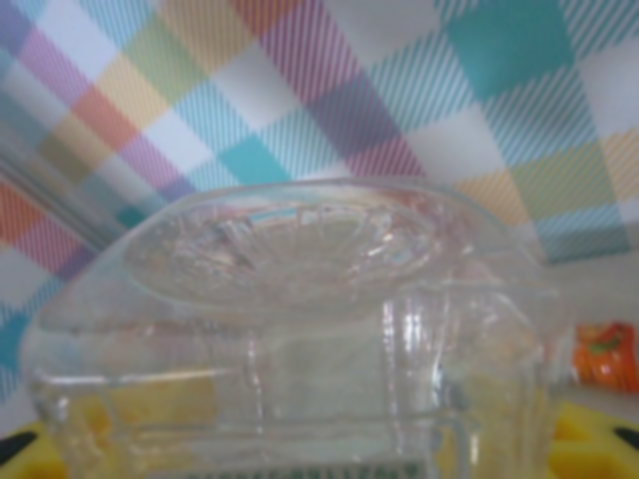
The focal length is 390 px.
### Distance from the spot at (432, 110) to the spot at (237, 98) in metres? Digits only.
0.238

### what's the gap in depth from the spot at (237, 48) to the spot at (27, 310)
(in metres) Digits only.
0.283

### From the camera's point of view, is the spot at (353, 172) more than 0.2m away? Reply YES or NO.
YES

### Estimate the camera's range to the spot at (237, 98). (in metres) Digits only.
0.490

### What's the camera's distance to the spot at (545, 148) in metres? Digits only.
0.412

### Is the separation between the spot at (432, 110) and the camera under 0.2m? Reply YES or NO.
NO

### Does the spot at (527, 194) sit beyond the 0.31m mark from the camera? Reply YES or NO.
YES

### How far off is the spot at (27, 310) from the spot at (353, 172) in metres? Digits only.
0.660

